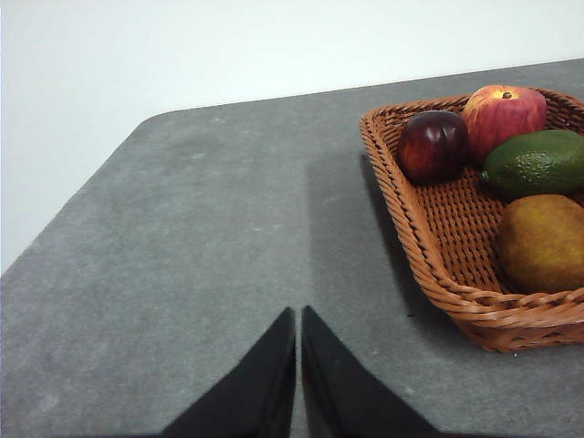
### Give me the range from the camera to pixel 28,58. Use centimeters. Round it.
66 cm

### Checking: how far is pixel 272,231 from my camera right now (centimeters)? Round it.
37 cm

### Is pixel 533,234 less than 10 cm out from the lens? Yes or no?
No

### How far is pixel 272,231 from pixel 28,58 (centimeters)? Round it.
57 cm

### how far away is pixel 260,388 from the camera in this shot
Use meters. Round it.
0.08 m

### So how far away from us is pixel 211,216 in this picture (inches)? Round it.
16 in

